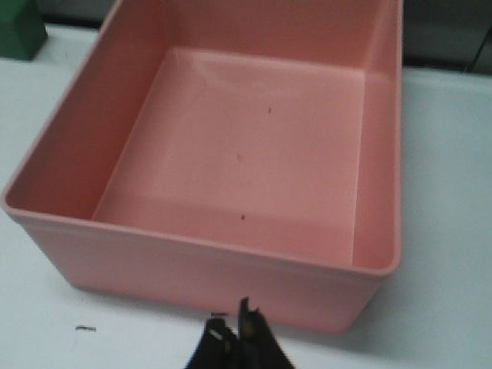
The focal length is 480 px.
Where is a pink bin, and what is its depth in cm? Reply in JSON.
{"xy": [212, 166], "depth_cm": 43.8}
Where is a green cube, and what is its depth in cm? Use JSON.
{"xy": [11, 26], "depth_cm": 49.6}
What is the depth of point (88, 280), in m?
0.352
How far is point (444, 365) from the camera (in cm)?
33.4
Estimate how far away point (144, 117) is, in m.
0.475
